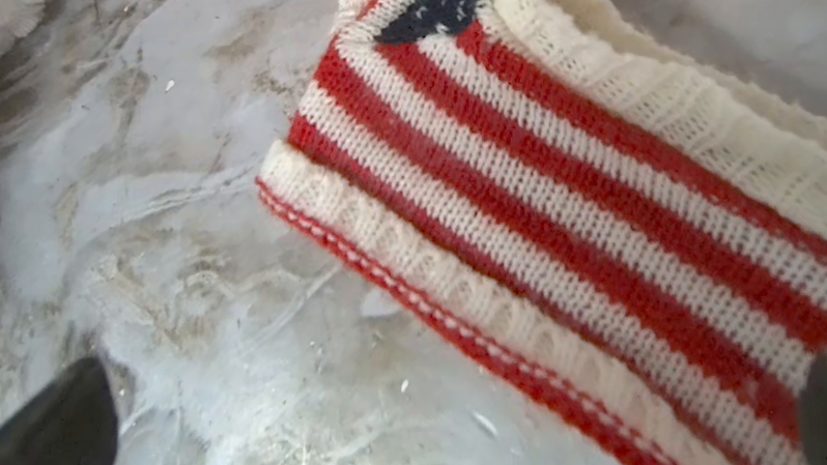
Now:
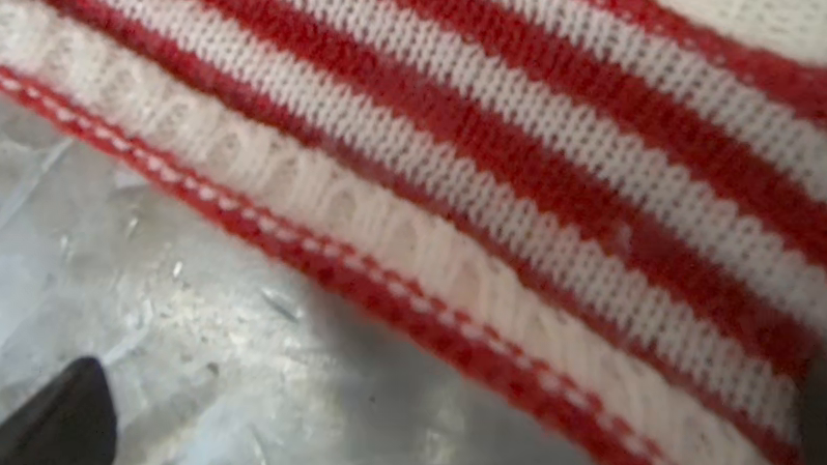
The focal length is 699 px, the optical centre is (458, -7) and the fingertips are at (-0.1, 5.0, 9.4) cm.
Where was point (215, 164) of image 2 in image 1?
[454, 302]
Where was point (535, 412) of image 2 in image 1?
out of view
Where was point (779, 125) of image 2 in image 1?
out of view
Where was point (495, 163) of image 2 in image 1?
[655, 322]
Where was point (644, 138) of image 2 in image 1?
[768, 314]
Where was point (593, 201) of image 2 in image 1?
[729, 360]
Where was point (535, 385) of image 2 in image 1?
out of view
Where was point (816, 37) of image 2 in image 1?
out of view
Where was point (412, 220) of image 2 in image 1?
[596, 358]
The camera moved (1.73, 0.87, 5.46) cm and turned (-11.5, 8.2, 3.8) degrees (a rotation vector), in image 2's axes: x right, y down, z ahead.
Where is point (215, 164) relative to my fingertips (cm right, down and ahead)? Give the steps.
Same point in image 1: (454, 302)
Lens distortion: small
Corrected for the turn = (454, 302) rotated by (11.5, -8.2, -3.8) degrees = (371, 151)
Parallax in x = 371 - 215 = 156 px
Pixels from centre = 371 - 458 = -87 px
Depth = (focal length * move right - pixels from centre * move ahead) / parallax = (699 * 1.73 - (-87) * 5.46) / 156 = (1209.27 - (-475.02)) / 156 = 1684.29 / 156 = 10.8 cm
Right of the camera = (x - centre x) * depth / focal length = (215 - 458) * 10.8 / 699 = -3.8 cm
Down from the camera = (y - centre y) * depth / focal length = (164 - (-7)) * 10.8 / 699 = 2.6 cm
Offset = (right, down, depth) - fingertips = (-3.8, 2.6, 10.8) - (-0.1, 5.0, 9.4) = (-3.7, -2.4, 1.4) cm
Would the fingertips close on that exact spot? no
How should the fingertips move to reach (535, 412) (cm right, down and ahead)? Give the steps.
Same point in image 1: out of view, so can't triangulate
Depth by eye: about 9.0 cm
Right of the camera: about 1.0 cm
Down from the camera: about 5.0 cm
Offset = (right, down, depth) - fingertips = (1.0, 5.0, 9.0) - (-0.1, 5.0, 9.4) = (1.1, 0.0, -0.4) cm
Would the fingertips close on that exact spot? yes
